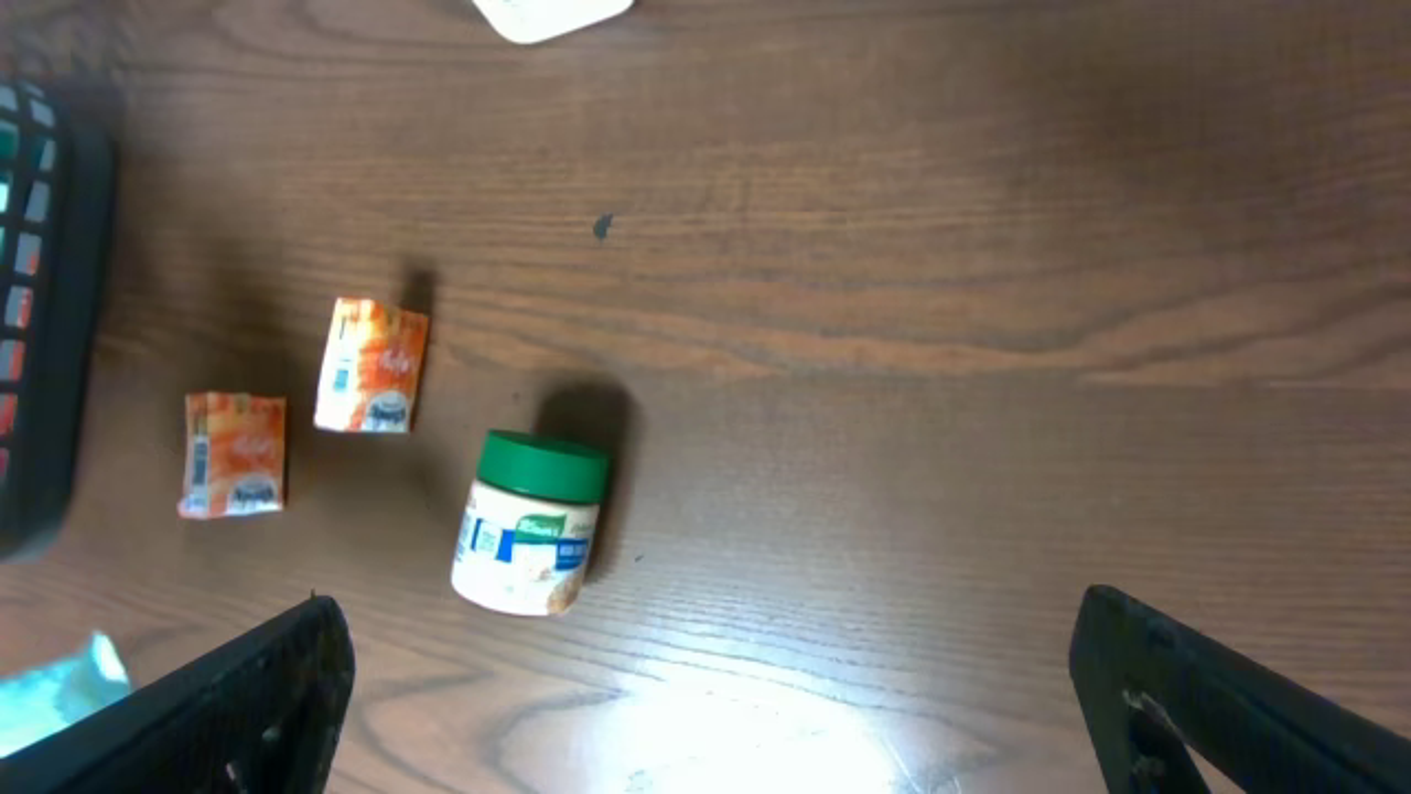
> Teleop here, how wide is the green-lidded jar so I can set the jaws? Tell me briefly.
My estimate is 6.3 cm.
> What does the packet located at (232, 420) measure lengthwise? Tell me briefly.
It measures roughly 7.3 cm.
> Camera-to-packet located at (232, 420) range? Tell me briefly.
It's about 43.2 cm away.
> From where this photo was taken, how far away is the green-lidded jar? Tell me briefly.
Roughly 34.9 cm.
